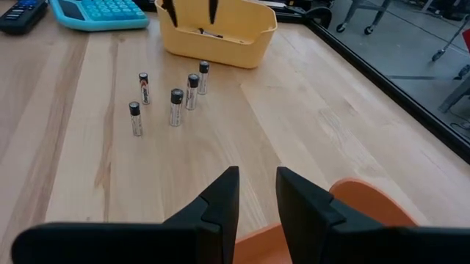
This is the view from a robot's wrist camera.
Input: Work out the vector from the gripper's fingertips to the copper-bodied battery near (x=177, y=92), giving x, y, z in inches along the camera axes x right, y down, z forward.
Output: (-3.0, -2.5, 6.1)
